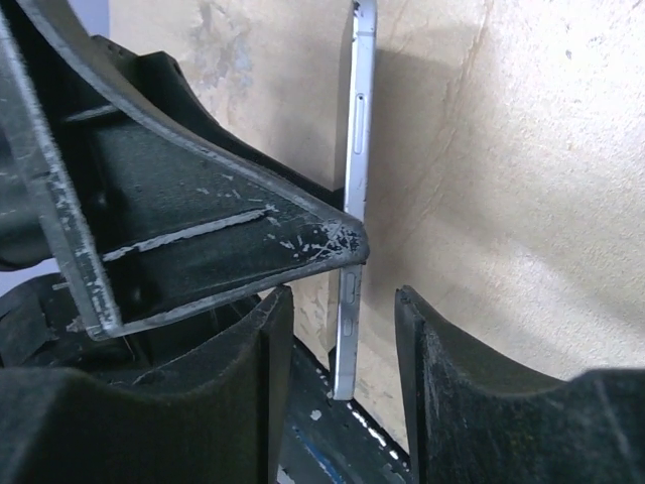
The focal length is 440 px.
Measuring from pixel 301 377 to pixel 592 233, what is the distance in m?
0.208

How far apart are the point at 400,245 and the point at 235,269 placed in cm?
10.1

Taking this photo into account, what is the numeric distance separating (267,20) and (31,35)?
0.160 meters

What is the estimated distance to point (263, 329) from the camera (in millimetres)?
102

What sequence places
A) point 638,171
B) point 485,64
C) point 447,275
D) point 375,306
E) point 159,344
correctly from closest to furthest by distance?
point 638,171, point 485,64, point 447,275, point 375,306, point 159,344

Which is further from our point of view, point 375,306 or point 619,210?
point 375,306

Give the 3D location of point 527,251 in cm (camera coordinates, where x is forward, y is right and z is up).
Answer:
(16.4, 7.9, -0.4)

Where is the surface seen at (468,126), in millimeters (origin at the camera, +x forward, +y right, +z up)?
(172, 58, 46)

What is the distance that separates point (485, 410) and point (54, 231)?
0.387 ft

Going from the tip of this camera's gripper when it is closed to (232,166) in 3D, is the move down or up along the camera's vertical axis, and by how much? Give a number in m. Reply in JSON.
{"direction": "up", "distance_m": 0.039}

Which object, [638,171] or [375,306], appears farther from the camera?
[375,306]

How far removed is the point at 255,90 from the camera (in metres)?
0.275

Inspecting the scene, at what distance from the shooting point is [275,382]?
0.105 meters

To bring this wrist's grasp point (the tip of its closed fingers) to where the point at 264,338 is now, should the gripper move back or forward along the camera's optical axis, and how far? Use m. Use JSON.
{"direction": "back", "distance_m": 0.052}

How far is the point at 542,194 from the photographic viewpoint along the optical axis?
156 millimetres

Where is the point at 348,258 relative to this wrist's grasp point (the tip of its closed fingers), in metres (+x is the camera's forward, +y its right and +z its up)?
(-0.014, 0.001, 0.013)

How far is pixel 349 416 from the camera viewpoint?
10.50 inches

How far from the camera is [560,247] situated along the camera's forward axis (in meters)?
0.154

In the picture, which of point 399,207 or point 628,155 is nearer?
point 628,155

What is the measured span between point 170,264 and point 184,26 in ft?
0.838

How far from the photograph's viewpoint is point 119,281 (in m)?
0.130

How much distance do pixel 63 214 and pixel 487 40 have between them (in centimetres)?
15.2

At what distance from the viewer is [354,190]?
0.147 m

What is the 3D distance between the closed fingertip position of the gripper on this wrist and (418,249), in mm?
68

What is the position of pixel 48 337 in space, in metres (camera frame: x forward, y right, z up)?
(0.263, -0.160, -0.056)

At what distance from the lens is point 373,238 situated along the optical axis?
225 millimetres

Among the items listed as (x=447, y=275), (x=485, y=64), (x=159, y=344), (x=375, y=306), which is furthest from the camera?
(x=159, y=344)
